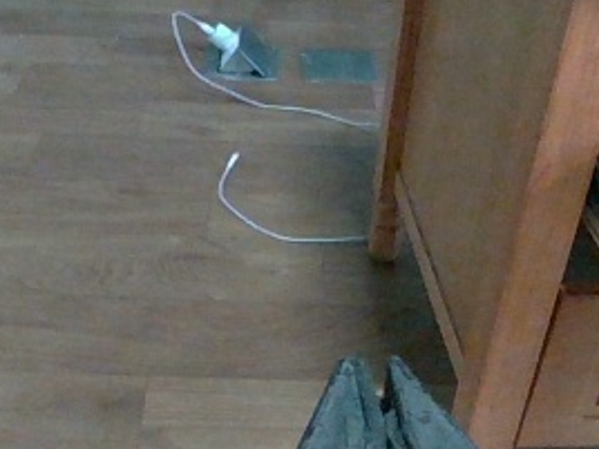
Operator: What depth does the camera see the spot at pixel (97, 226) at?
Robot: 104.6 cm
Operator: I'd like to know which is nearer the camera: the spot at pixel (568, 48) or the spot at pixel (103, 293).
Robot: the spot at pixel (568, 48)
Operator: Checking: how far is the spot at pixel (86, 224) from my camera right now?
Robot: 104.9 cm
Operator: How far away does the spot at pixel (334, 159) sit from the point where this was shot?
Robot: 120.2 cm
